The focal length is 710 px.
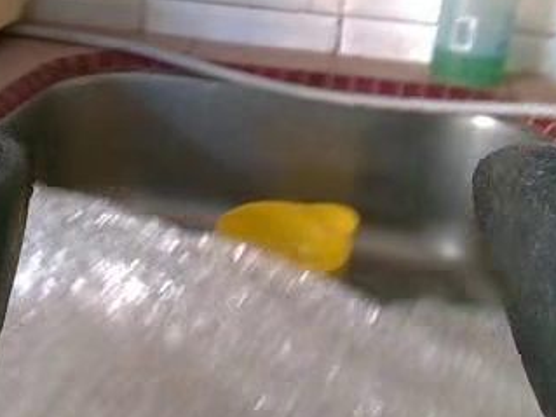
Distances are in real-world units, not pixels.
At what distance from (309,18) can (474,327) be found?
0.443 meters

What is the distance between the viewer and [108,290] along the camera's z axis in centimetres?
24.6

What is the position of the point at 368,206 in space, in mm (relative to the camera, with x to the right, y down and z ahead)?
(75, -3, 615)

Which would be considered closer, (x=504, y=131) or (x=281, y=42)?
(x=504, y=131)

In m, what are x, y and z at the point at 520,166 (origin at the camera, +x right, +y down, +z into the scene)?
(0.032, -0.006, 0.098)

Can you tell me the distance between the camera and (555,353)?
88mm

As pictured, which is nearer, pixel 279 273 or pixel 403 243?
pixel 279 273

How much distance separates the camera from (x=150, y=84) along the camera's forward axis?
0.588 meters

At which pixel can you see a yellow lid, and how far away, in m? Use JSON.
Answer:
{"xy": [290, 234], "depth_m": 0.561}

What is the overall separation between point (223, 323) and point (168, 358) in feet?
0.073

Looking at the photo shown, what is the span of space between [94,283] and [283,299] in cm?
6.6

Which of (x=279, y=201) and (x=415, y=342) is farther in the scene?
(x=279, y=201)

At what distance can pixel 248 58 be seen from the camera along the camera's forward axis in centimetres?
62.1

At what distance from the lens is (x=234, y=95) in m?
0.583

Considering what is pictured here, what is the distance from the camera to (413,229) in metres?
0.616

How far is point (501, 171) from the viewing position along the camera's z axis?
10.2 cm

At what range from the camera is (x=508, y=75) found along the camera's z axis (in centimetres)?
62.8

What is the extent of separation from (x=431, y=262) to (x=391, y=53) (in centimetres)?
19.2
